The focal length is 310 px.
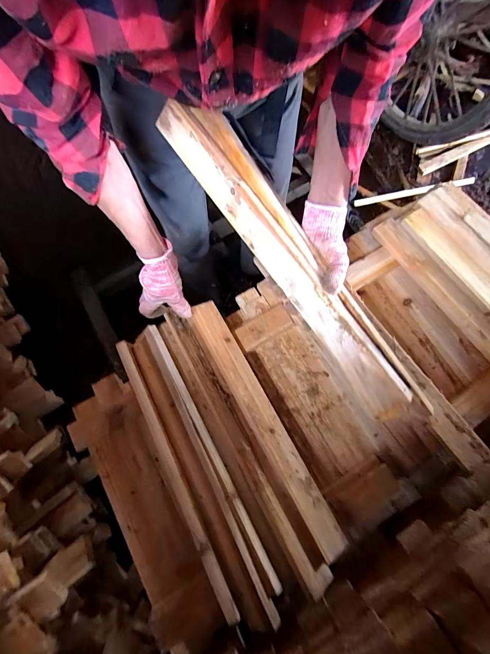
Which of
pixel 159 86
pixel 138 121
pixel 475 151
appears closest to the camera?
pixel 159 86

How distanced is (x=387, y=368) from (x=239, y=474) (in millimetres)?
309

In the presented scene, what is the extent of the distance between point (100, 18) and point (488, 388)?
0.796 meters

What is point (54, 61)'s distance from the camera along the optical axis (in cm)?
27.7

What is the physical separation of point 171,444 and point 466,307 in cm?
64.0

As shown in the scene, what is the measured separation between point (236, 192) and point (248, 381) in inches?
13.06

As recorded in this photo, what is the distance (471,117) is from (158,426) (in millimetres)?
1377

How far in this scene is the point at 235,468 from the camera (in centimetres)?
54.5

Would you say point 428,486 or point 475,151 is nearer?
point 428,486

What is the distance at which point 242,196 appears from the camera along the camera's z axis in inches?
17.29

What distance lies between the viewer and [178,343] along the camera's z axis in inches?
23.83

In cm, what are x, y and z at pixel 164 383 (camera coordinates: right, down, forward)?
(-14.6, 10.2, 56.4)

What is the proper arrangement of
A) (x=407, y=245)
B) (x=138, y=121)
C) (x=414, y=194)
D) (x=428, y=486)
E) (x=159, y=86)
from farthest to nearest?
(x=414, y=194)
(x=407, y=245)
(x=428, y=486)
(x=138, y=121)
(x=159, y=86)

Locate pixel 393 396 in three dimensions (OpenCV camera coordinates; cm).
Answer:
(20.2, 9.4, 42.3)

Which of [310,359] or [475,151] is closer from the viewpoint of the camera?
[310,359]

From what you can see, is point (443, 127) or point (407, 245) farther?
point (443, 127)

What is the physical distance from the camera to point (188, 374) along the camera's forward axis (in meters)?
0.601

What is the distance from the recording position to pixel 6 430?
0.724 metres

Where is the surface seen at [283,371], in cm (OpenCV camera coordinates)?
(8.2, 9.4, 65.6)

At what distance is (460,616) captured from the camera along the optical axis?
38.3 centimetres

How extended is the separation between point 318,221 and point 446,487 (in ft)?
1.674

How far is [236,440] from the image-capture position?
55.4 centimetres

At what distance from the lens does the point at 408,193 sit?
1210 mm
